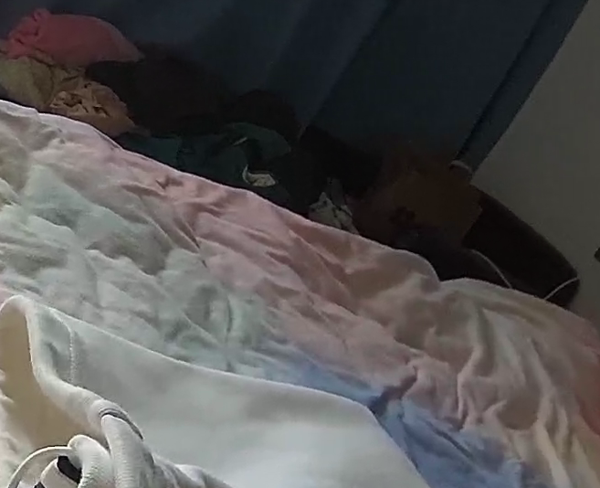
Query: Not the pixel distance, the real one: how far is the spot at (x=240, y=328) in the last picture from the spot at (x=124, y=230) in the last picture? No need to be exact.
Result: 5 in.
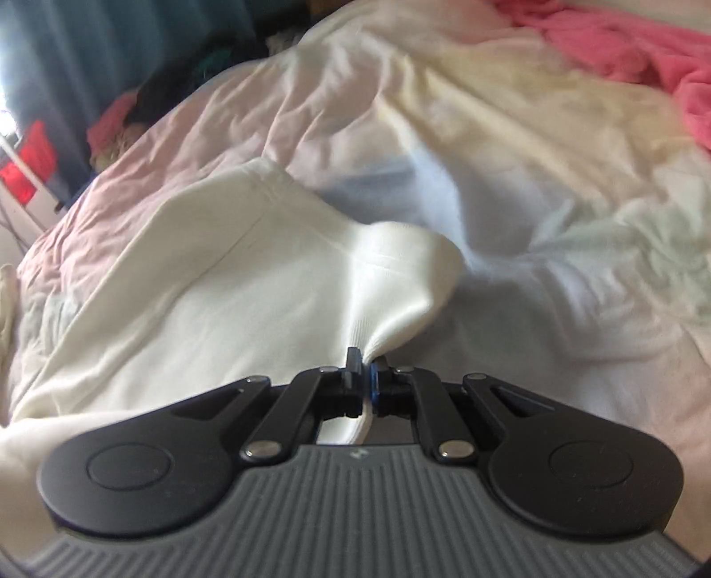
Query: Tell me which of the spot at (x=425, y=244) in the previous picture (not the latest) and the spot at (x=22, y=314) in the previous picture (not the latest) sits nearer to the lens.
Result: The spot at (x=22, y=314) in the previous picture (not the latest).
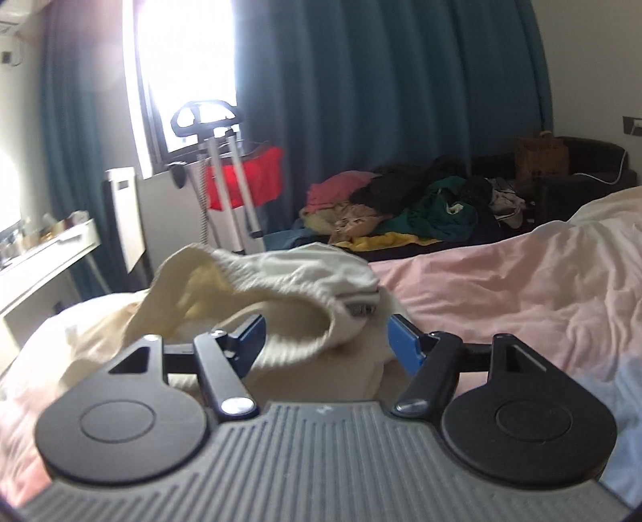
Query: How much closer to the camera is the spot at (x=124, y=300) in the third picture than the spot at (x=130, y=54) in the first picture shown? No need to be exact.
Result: 41 in.
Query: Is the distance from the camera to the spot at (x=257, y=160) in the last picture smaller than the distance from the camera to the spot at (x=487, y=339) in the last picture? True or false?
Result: False.
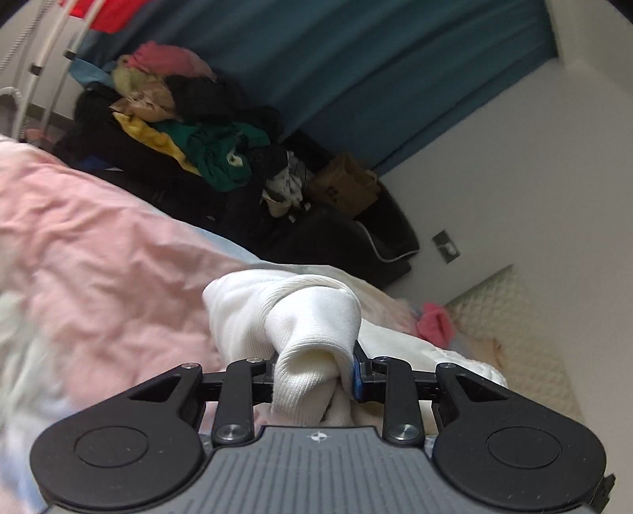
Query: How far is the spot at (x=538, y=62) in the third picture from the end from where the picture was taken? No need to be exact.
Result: 12 in.
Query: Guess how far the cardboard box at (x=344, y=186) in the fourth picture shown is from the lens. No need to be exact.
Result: 53 in.
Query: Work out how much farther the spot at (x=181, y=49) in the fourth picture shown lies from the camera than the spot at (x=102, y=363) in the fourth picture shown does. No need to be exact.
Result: 22 in.
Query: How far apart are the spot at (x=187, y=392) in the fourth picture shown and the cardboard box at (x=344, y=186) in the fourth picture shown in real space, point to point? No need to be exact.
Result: 53 in.
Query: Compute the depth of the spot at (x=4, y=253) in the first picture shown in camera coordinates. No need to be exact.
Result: 17 in.
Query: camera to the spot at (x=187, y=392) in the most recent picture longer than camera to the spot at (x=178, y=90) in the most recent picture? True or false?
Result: False.
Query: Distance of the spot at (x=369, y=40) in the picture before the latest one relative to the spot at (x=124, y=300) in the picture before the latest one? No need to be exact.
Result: 57 in.
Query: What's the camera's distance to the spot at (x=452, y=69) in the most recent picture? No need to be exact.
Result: 47 in.
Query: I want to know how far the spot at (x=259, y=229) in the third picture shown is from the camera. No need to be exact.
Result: 45 in.
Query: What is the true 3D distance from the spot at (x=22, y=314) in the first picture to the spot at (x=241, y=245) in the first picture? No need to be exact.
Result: 16 in.
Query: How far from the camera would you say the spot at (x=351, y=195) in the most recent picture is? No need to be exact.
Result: 54 in.
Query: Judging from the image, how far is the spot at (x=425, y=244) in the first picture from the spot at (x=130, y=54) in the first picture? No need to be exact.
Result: 31 in.
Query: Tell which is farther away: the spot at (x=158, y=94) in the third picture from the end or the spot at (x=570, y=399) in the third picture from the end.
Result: The spot at (x=158, y=94) in the third picture from the end.
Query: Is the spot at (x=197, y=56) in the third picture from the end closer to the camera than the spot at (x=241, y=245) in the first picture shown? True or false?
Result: False.
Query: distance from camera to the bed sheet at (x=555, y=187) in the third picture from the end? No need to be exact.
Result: 9 in.
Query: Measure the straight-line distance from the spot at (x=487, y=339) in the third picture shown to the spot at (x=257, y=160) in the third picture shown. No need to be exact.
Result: 38 in.
